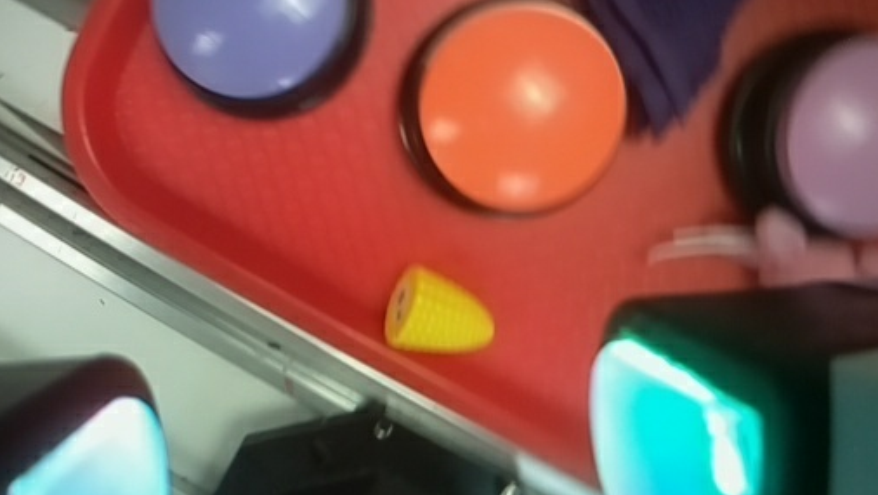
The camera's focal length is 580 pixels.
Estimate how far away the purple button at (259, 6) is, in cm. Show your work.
Physical size ≈ 8.0 cm
Opposite edges: (151, 6), (366, 6)
Size in the image = 366 − 151 = 215 px
Distance = focal length × physical size ÷ size in the image = 580 × 8.0 ÷ 215 = 21.6 cm
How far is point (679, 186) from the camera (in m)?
0.227
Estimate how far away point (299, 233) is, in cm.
24.3
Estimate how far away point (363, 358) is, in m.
0.237
